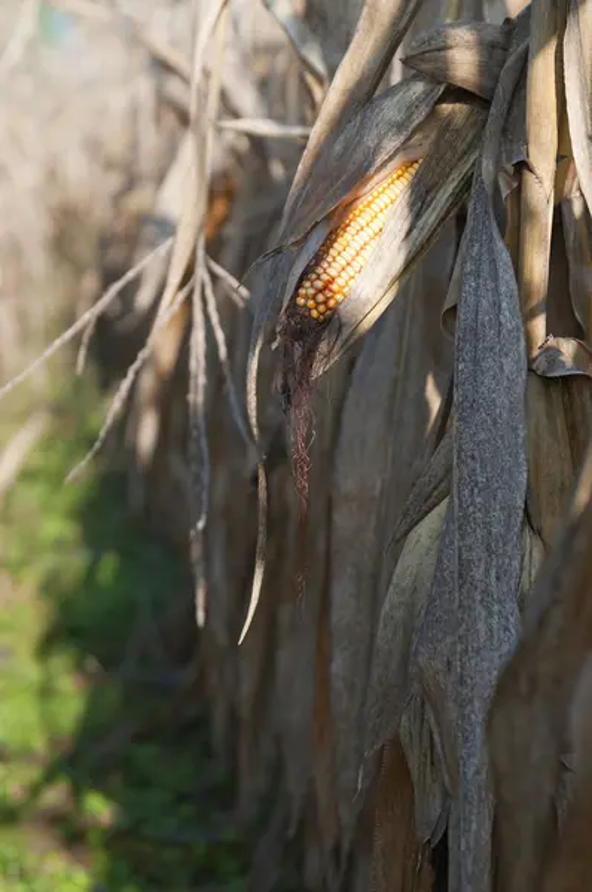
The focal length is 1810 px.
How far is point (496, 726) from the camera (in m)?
1.043
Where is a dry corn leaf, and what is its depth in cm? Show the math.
Location: (478, 510)
Endpoints: (460, 891), (513, 52)
Apparent span = √((513 - 460)² + (891 - 52)²) = 841 px
True span ≈ 54.3 cm
Depth = focal length × true span / apparent span = 1810 × 54.3 / 841 = 116.9 cm
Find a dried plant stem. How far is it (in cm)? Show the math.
Location: (198, 445)
Endpoints: (198, 246), (201, 626)
Apparent span = √((201 - 198)² + (626 - 246)²) = 380 px
True span ≈ 33.1 cm
Depth = focal length × true span / apparent span = 1810 × 33.1 / 380 = 157.7 cm
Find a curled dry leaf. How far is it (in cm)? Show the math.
Location: (400, 629)
Endpoints: (371, 754), (442, 501)
Apparent span = √((442 - 371)² + (754 - 501)²) = 263 px
True span ≈ 18.5 cm
Depth = focal length × true span / apparent span = 1810 × 18.5 / 263 = 127.3 cm
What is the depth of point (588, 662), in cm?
101.0
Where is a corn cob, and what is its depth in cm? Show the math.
Location: (348, 249)
Endpoints: (305, 312), (414, 161)
Apparent span = √((414 - 305)² + (312 - 161)²) = 186 px
True span ≈ 12.5 cm
Depth = focal length × true span / apparent span = 1810 × 12.5 / 186 = 121.6 cm
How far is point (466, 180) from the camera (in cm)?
125.0
